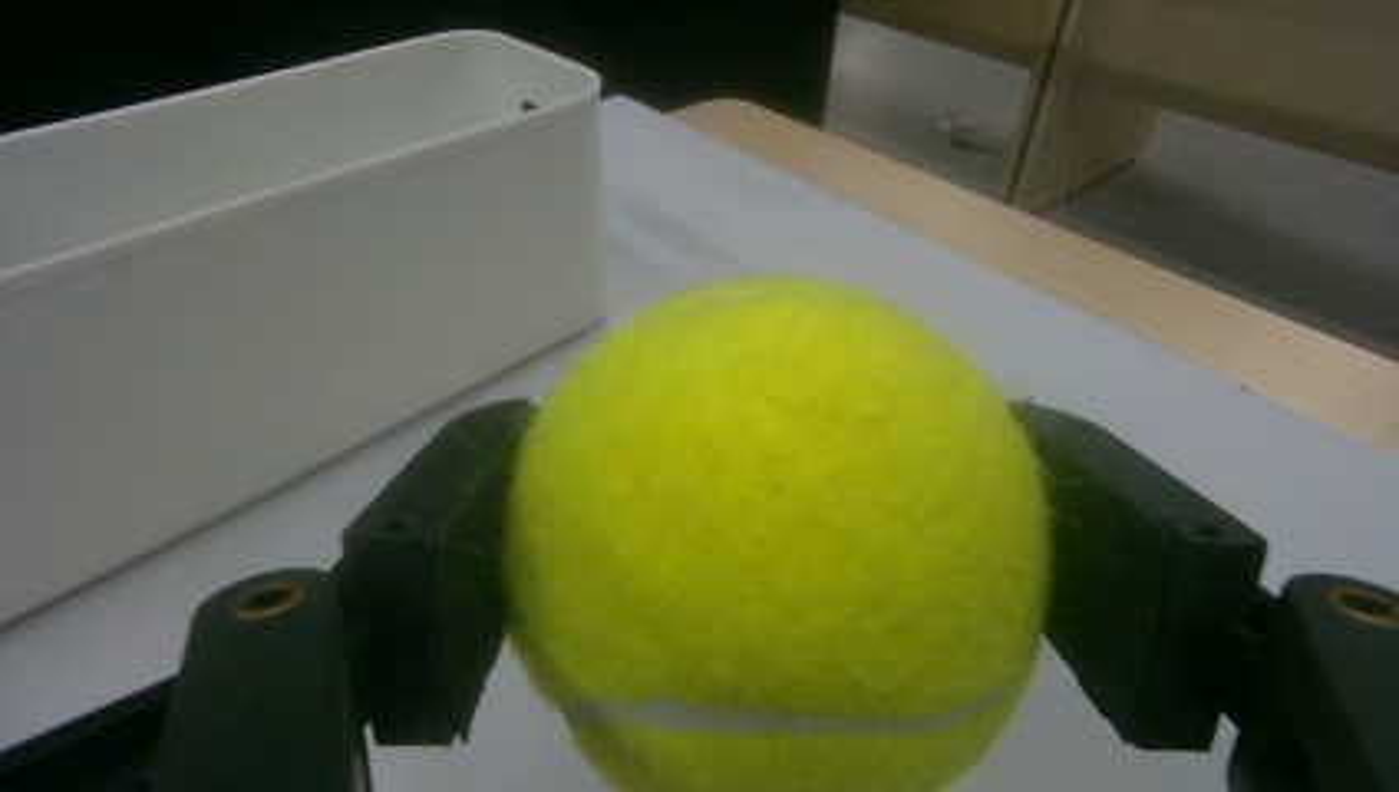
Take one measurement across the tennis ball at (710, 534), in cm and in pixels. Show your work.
Physical size ~ 5.2 cm
Edges: (506, 534), (1044, 534)
Size in pixels = 1044 - 506 = 538 px
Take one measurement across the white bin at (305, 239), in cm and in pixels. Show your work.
Physical size ~ 13.5 cm
Edges: (237, 85), (325, 461)
Size in pixels = sqrt((325 - 237)**2 + (461 - 85)**2) = 386 px
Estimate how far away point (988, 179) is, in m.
1.86
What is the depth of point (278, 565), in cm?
21.2
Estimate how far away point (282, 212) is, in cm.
18.8
